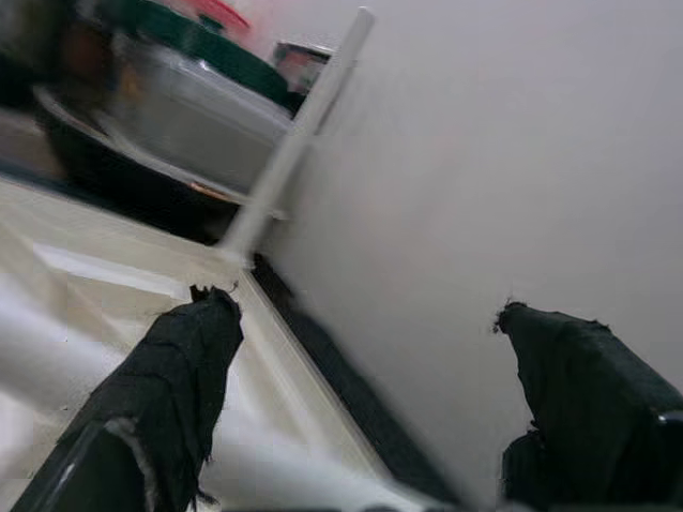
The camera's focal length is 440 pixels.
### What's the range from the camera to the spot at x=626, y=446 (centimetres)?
Close to 6.6 centimetres.

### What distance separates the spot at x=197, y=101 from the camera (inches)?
The spot at x=197, y=101 sits about 23.9 inches away.

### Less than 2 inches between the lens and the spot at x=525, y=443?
nope

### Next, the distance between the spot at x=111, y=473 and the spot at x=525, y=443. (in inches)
I'd say 3.0 inches.

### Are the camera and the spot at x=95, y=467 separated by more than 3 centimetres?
yep

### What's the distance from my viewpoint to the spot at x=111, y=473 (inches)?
2.3 inches from the camera.

